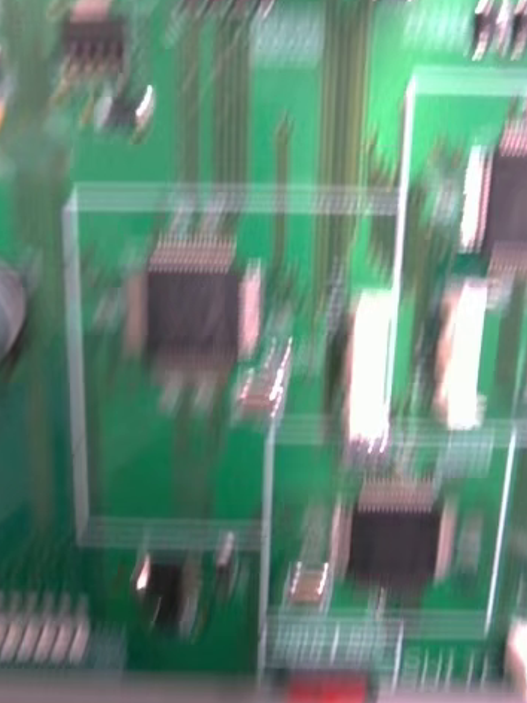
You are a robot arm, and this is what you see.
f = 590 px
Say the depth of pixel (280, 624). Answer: 2.6in
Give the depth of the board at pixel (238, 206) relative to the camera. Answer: 2.3in
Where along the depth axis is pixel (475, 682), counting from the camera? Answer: 2.7in
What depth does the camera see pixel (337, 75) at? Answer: 2.3in
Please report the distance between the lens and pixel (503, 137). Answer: 2.3in
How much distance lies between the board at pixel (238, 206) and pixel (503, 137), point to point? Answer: 1.0in
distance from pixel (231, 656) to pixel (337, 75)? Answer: 2.5in
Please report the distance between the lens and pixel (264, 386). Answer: 2.5in
